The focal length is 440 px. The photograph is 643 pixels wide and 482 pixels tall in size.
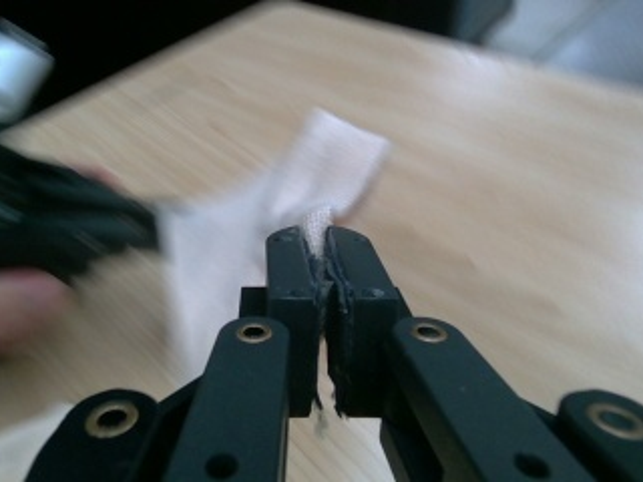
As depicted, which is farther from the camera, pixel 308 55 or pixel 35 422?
pixel 308 55

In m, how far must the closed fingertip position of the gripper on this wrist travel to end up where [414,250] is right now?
0.162

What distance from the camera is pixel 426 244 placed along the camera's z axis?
0.267 meters

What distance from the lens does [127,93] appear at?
1.322 feet

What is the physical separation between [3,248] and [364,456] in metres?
0.169

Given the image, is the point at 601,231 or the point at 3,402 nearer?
the point at 3,402

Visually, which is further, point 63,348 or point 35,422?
point 63,348

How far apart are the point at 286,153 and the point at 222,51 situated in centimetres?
19.1

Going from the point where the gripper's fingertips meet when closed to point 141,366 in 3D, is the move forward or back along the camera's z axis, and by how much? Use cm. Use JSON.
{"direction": "forward", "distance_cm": 11.1}

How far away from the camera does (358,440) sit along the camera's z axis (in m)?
0.197

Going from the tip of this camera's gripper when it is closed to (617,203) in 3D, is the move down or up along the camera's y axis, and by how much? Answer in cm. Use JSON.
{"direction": "up", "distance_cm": 2.9}

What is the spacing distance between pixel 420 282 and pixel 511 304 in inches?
1.83

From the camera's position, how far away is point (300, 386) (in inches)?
2.97

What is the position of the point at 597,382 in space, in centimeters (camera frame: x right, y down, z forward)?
(12.5, 6.5, 21.1)

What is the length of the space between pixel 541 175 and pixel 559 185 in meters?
0.013

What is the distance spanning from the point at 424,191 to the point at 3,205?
0.776 feet

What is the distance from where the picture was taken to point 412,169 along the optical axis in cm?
31.1

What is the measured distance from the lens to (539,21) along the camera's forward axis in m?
1.517

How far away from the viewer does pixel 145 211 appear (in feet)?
0.661

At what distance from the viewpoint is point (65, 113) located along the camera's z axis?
38.8 centimetres

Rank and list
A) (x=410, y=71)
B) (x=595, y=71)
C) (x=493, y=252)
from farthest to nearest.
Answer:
(x=595, y=71)
(x=410, y=71)
(x=493, y=252)

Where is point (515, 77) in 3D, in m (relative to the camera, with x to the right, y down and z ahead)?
(0.159, -0.136, 0.377)

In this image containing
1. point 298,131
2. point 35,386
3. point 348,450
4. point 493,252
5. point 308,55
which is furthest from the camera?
point 308,55

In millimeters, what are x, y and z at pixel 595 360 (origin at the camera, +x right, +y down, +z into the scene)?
(128, 56, 218)

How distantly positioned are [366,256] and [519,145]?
0.898ft

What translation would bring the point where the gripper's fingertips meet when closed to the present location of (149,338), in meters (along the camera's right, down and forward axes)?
(-0.093, 0.048, 0.121)

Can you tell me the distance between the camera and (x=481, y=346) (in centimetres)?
22.4
